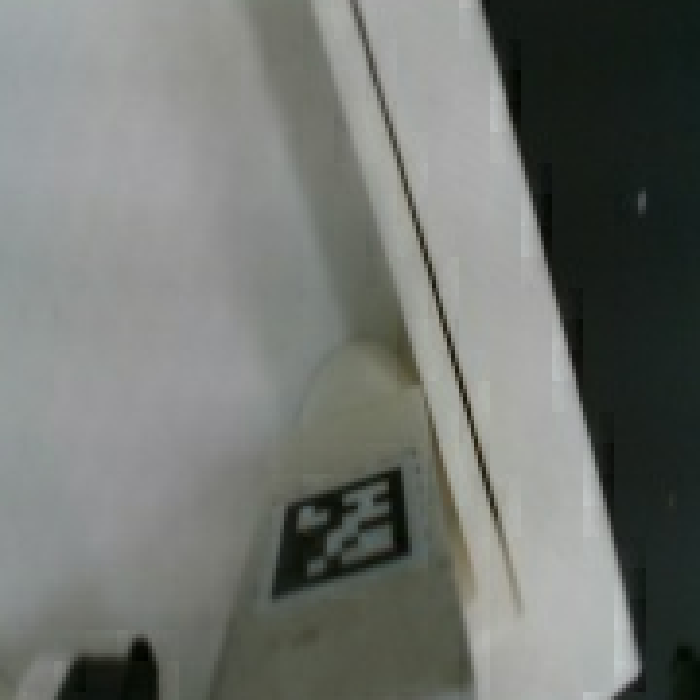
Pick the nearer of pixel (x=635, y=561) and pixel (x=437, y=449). Pixel (x=437, y=449)
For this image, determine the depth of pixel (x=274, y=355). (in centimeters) Roughly 14.9 centimetres
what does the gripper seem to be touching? the edge of a white panel
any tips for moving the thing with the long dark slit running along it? push or pull it slowly and evenly, and don't let its corner knock into anything.
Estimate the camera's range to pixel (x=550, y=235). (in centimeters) Roughly 14.8 centimetres
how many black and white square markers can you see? there's just one.
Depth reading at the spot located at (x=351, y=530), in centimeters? Roughly 9.2 centimetres
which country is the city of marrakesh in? marrakesh is in morocco.
